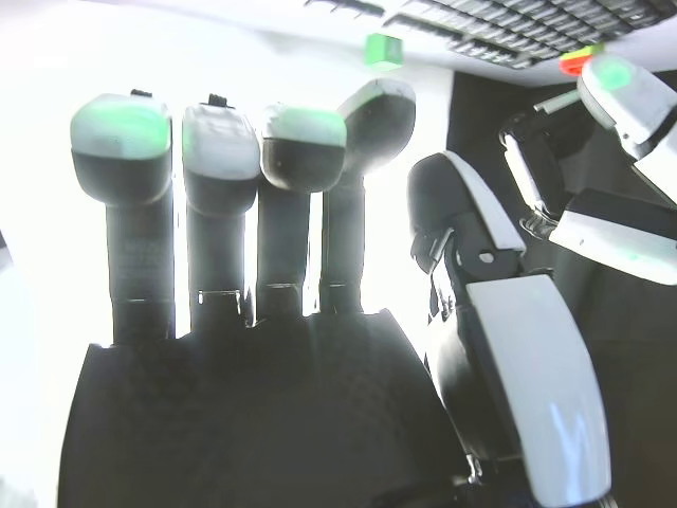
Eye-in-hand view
(1) The point at (x=295, y=65) to the point at (x=311, y=98), how far? In centimetres, please.
Solution: 4.1 centimetres
(2) In this picture, how far from the camera is the point at (x=295, y=65)? In centimetres, please.
Solution: 41.8 centimetres
(3) which one closer to camera, the point at (x=69, y=94) or the point at (x=296, y=60)?
Solution: the point at (x=69, y=94)
(4) Looking at this photo, would you say the point at (x=56, y=118) is nearer to the camera than the point at (x=311, y=98)?
Solution: yep
(5) Tell me the distance from the viewpoint to the point at (x=39, y=417). In centimetres, please.
Solution: 36.2 centimetres
